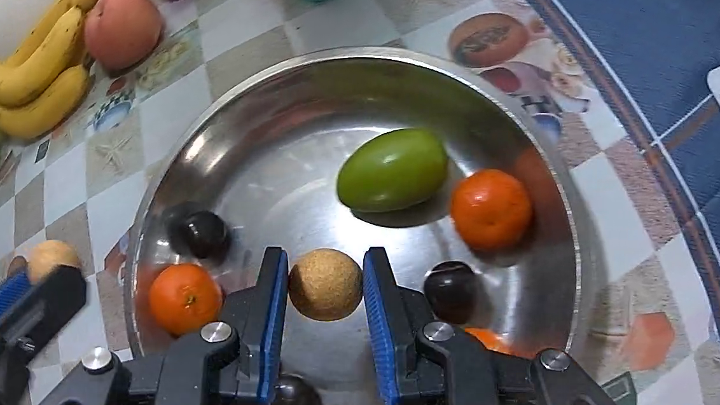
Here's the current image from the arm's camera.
- which way does the green fruit at column 398, row 170 need to move to get to the orange at column 186, row 297? left or right?
- Left
- Would you say the green fruit at column 398, row 170 is narrower than 2 cm? Answer yes or no.
- No
- Picture-wise, does getting the green fruit at column 398, row 170 to the orange at column 186, row 297 require moving it down or up?
- Down
